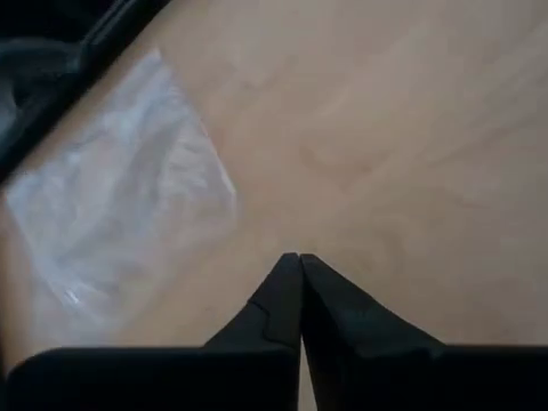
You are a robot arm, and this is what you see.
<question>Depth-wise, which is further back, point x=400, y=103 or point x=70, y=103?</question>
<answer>point x=70, y=103</answer>
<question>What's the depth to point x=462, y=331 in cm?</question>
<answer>~14.6 cm</answer>
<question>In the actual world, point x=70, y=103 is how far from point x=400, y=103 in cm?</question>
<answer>~26.1 cm</answer>
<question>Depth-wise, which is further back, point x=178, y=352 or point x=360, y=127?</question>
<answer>point x=360, y=127</answer>
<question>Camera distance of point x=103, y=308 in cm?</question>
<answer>~22.6 cm</answer>
